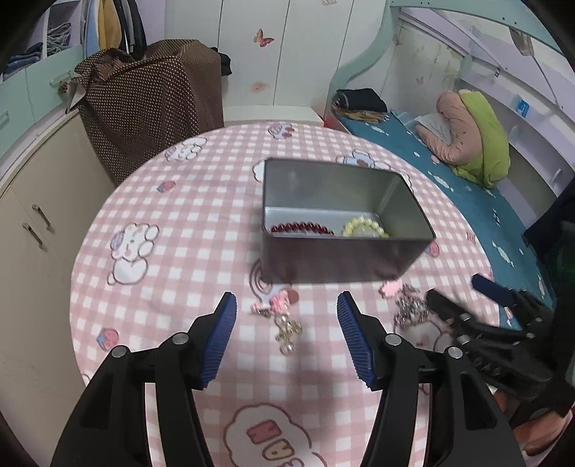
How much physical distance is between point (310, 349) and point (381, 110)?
60.33 inches

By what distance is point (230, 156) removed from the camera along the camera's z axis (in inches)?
12.48

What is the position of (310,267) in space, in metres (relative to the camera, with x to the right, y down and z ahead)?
(0.018, 0.021, 0.180)

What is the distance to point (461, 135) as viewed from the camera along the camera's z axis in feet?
3.045

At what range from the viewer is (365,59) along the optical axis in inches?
43.15

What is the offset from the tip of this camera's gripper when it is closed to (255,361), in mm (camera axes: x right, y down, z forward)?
(-25, 59, 22)

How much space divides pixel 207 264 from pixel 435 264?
0.258 metres

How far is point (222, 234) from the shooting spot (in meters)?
0.225

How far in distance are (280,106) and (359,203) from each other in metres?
1.416

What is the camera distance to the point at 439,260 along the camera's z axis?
0.770 feet

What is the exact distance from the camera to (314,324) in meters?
0.177

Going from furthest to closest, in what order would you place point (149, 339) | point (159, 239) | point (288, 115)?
1. point (288, 115)
2. point (159, 239)
3. point (149, 339)

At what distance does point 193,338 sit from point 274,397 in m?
0.103

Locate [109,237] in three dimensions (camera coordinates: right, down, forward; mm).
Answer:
(-214, -4, 201)

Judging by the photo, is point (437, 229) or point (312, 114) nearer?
point (437, 229)

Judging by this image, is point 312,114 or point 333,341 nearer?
point 333,341

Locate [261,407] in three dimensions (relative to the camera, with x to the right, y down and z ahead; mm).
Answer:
(-20, 124, 130)

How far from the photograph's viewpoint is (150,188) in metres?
0.258

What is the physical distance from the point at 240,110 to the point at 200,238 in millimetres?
1366

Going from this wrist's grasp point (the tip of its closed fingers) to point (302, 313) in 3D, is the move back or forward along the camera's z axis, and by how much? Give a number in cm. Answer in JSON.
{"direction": "forward", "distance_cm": 5.3}

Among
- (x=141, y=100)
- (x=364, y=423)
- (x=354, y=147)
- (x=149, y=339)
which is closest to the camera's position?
(x=364, y=423)

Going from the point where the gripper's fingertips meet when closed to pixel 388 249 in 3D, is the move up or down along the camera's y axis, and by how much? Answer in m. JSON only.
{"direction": "up", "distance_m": 0.028}

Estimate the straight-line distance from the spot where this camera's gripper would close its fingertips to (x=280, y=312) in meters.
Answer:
0.054

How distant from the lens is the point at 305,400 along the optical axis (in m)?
0.137

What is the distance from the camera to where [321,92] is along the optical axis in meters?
1.328

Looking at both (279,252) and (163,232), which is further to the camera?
(163,232)
